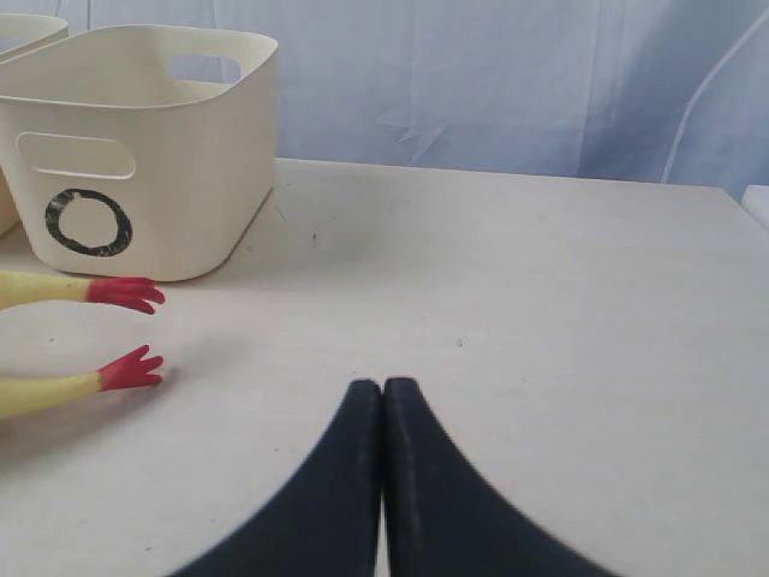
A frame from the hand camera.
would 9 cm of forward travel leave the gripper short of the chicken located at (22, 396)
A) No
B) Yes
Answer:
B)
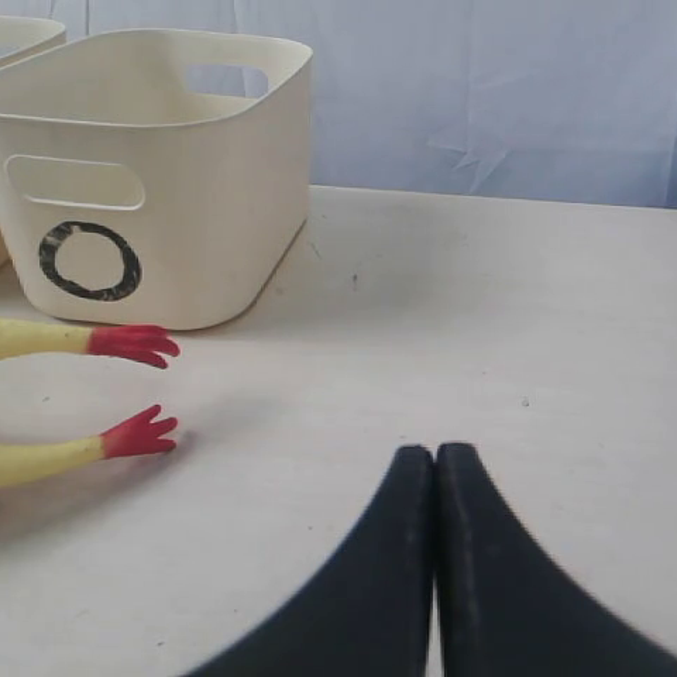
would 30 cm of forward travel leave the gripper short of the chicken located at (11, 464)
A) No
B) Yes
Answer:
A)
